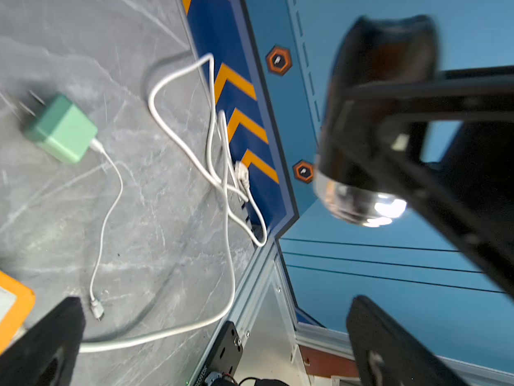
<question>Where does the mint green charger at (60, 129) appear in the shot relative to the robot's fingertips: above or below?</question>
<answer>In the shot, the mint green charger at (60, 129) is above the robot's fingertips.</answer>
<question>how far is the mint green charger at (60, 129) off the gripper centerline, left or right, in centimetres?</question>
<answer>About 13.5cm to the left, I think.</answer>
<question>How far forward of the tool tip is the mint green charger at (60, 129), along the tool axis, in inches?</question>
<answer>6.2in in the pointing direction.</answer>
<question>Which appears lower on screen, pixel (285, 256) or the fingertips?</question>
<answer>In the image, the fingertips appear lower than pixel (285, 256).</answer>
